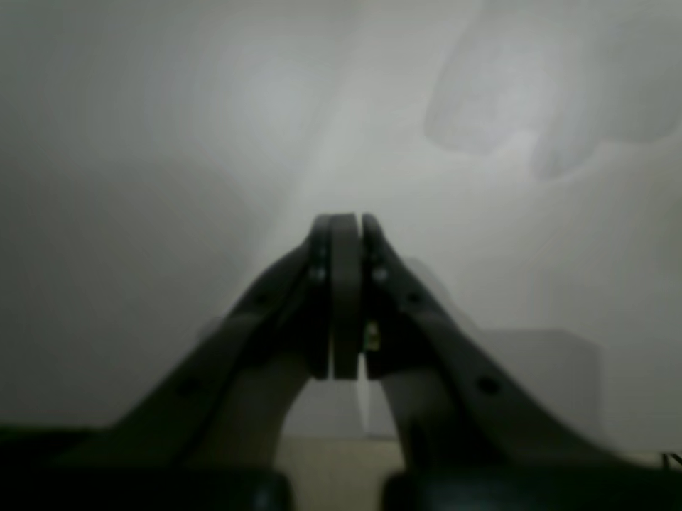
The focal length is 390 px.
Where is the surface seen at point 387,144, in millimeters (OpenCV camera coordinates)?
(18, -43, 150)

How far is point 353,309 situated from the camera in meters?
0.09

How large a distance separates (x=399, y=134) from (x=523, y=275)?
0.07 m

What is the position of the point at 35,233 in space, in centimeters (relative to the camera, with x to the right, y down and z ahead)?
(-14.7, -1.0, 18.5)

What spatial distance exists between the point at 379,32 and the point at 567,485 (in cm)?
15.3

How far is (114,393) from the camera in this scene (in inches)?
7.34

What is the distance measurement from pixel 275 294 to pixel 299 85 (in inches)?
4.02

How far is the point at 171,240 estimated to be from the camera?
17.1 cm

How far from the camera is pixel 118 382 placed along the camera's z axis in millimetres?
185

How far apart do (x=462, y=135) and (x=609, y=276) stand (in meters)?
0.07

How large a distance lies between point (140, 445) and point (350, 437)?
13.1 cm

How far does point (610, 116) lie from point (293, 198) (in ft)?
0.39

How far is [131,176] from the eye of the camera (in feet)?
0.56

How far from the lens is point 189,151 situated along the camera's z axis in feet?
0.54

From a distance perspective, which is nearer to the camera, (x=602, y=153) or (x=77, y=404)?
(x=602, y=153)

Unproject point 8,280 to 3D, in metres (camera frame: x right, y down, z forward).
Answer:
(-0.166, 0.013, 0.192)

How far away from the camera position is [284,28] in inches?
6.03

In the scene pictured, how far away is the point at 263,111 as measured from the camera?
15.8 centimetres

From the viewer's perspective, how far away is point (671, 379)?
0.450 ft
